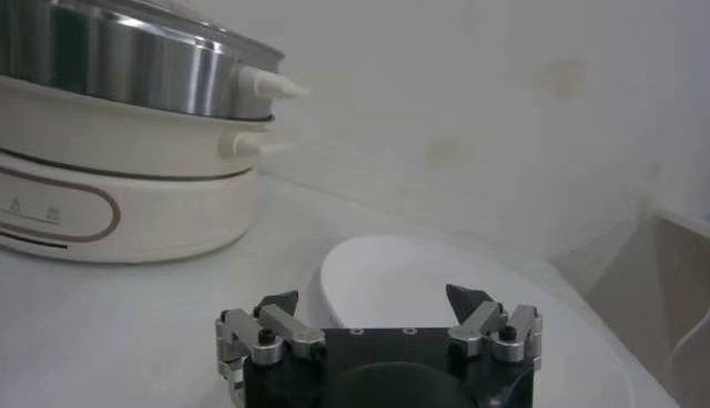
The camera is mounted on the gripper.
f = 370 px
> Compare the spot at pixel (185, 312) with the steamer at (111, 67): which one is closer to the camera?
steamer at (111, 67)
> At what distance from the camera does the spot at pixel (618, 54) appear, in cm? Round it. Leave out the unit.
59
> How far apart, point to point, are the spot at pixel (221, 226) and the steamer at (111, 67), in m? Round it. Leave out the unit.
0.17
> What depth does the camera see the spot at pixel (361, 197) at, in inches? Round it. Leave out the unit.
28
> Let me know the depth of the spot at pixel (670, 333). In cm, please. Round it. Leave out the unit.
69
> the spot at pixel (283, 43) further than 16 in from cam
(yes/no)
yes
